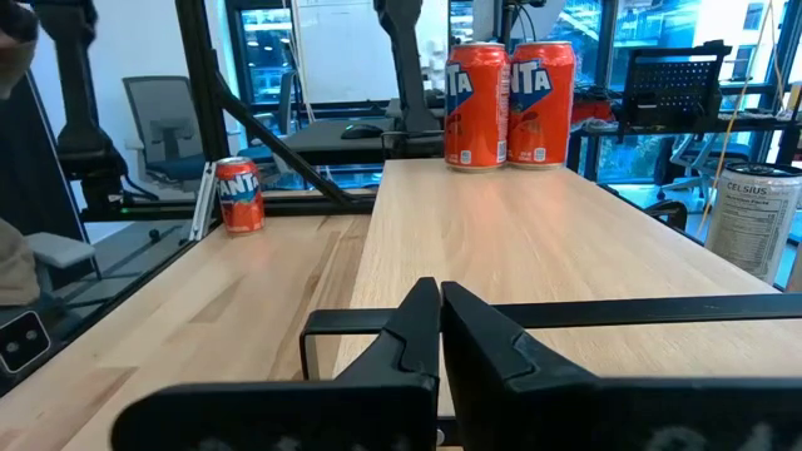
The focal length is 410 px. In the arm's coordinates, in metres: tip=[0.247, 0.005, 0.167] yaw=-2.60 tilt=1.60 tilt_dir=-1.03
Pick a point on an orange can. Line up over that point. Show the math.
Orange can: pixel (541, 85)
Spot straight below the gripper: (446, 419)
Offset right in the image ≈ 0.117 m
Offset up in the image ≈ 0.317 m
Image right, in the arm's axes = (cos(yaw), sin(yaw)) = (cos(-2.60), sin(-2.60)) = (-0.857, -0.516)
Image up, in the arm's axes = (-sin(yaw), cos(yaw)) = (0.516, -0.857)
Move = offset right × image right + offset up × image up = 0.117 × (-0.857, -0.516) + 0.317 × (0.516, -0.857) = (0.063, -0.332) m
New position = tip + move = (0.247, 0.005) + (0.063, -0.332) = (0.310, -0.327) m
Distance to move = √(0.063² + (-0.332)²) = 0.338 m
Already lined up (within 0.02 m)? 0.338 ≥ 0.02, so no
